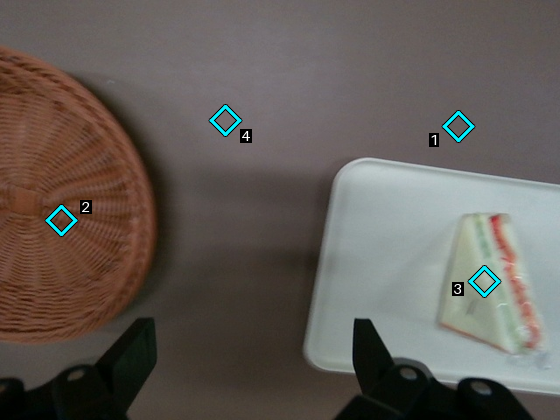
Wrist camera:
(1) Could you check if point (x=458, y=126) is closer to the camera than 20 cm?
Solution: no
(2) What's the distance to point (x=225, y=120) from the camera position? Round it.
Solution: 36 cm
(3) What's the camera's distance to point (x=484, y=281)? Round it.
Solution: 36 cm
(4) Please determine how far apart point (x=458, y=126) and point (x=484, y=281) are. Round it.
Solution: 17 cm
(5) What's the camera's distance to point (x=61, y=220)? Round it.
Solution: 37 cm
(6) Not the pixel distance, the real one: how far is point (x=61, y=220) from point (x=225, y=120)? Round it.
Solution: 21 cm
